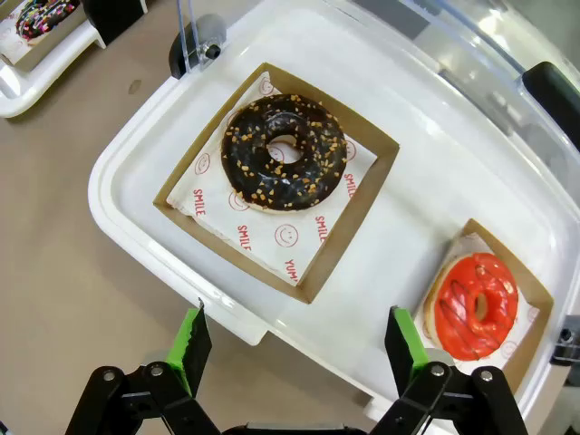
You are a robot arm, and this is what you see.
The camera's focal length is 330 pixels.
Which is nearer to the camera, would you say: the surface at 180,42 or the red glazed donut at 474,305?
surface at 180,42
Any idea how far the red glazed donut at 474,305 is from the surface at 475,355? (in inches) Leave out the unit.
1.8
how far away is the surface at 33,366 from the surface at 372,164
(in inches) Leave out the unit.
13.9
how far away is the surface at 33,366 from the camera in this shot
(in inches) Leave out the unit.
8.2
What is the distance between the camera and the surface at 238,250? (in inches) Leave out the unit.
9.5
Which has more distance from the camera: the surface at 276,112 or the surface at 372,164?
surface at 372,164
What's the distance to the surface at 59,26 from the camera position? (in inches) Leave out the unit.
8.8
